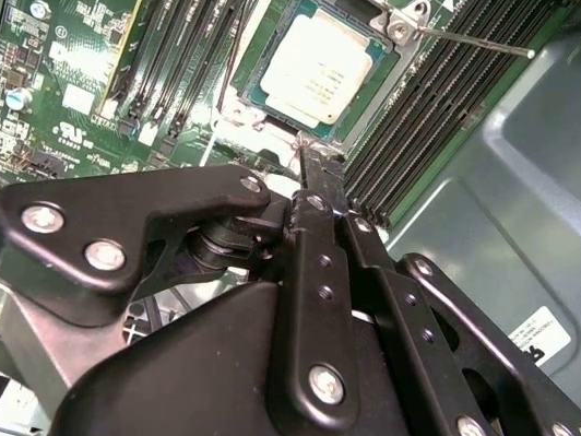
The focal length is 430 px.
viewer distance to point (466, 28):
8 in.
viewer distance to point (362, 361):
3 in.
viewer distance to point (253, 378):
3 in.
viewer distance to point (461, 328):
4 in.
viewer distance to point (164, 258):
4 in.
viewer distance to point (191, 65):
8 in.
